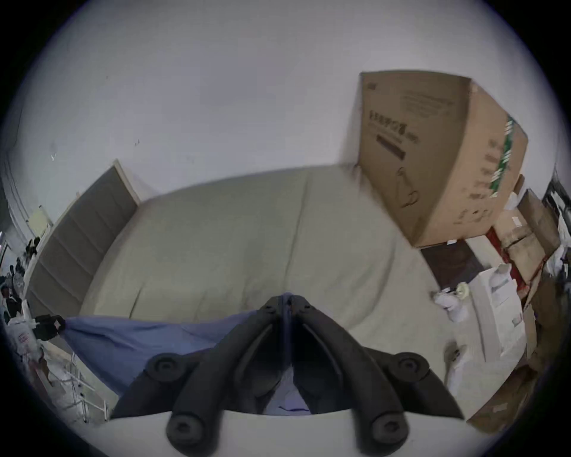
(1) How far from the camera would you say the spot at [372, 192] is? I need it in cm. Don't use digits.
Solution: sixty-five centimetres
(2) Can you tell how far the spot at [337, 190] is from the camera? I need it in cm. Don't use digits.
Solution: sixty-seven centimetres
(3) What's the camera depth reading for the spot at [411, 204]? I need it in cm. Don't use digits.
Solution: forty-four centimetres
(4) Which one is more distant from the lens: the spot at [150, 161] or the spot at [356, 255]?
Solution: the spot at [150, 161]
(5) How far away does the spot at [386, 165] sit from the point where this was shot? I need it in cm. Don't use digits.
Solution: fifty-seven centimetres
